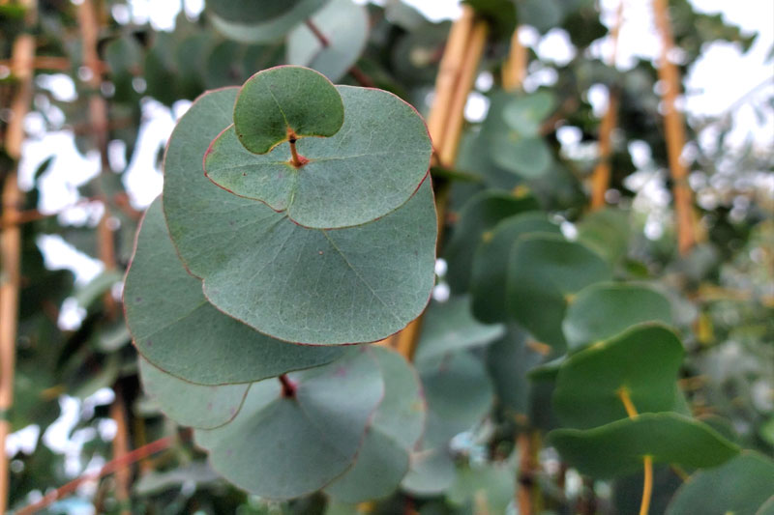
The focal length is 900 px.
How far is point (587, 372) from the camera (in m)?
0.250
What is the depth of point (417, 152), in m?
0.192
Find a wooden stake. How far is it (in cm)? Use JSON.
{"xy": [448, 125], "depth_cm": 34.4}
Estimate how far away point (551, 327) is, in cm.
29.4
